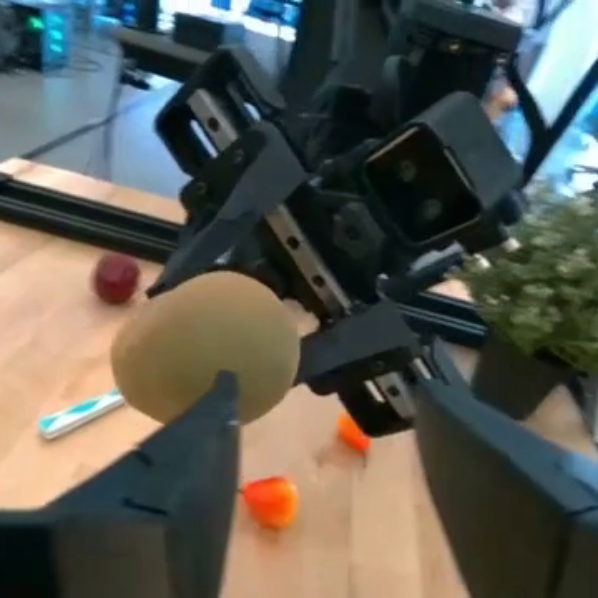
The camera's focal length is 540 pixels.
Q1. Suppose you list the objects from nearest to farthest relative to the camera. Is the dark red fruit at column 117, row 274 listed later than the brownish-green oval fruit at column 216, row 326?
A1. yes

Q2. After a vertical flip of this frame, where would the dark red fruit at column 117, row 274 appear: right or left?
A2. left

